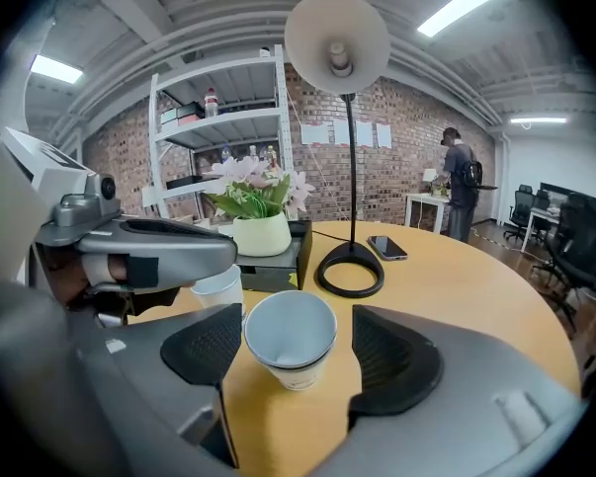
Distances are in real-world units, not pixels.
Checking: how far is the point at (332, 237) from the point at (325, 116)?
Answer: ~1.49 m
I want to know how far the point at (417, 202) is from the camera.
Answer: ~1.74 m
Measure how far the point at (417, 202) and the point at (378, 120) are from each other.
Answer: ~1.22 m
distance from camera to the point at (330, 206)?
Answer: ~1.63 m
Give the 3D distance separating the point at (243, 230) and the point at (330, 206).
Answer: ~1.47 m
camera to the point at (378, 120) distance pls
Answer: ~1.33 m
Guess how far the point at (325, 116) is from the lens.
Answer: ~1.27 m
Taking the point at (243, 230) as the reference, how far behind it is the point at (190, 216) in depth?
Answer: ~1.09 m
